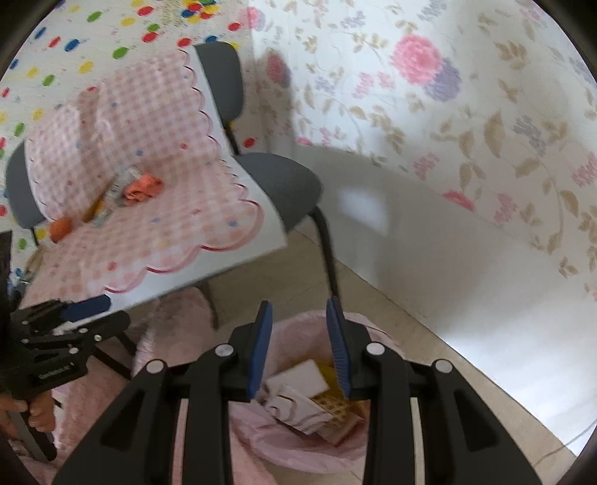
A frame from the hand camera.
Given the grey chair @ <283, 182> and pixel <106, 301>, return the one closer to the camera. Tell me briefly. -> It's pixel <106, 301>.
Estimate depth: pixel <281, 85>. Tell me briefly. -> 618 mm, roughly.
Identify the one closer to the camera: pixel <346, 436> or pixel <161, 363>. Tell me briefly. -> Pixel <161, 363> sits closer.
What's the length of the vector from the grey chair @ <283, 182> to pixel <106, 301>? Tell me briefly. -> roughly 290 mm
